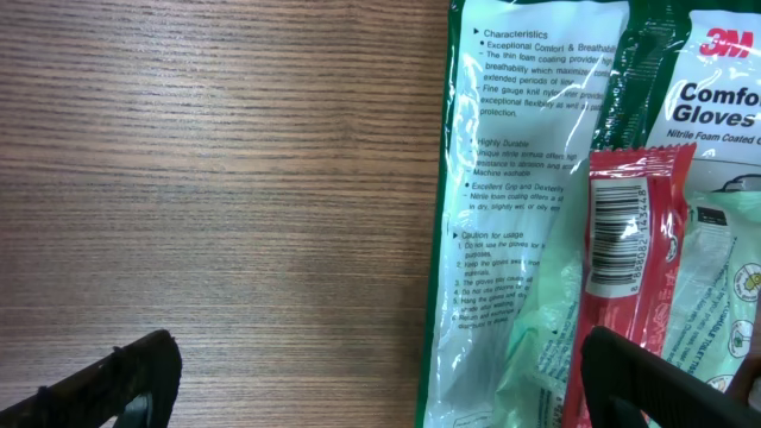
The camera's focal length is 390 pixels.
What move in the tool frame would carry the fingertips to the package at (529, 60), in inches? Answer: The gripper should go 1.9 in to the right, 2.5 in up and 2.5 in forward.
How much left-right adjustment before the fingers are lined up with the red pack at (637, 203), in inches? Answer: Should be 2.6 in to the right.
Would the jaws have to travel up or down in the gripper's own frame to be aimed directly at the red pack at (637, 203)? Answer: It's up in the gripper's frame.
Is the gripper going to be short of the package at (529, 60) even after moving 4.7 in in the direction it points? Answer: nope
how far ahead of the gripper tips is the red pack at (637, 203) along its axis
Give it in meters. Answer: About 0.019 m.
